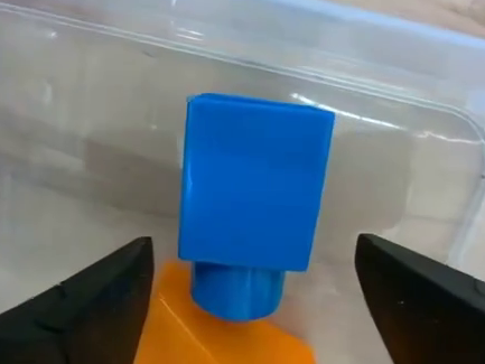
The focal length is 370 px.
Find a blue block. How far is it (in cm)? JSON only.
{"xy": [257, 149], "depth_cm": 8.3}
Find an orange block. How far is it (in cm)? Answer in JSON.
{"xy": [206, 357], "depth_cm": 10.4}
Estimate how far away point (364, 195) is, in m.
0.121
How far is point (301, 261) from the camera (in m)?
0.089
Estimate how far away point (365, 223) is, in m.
0.124
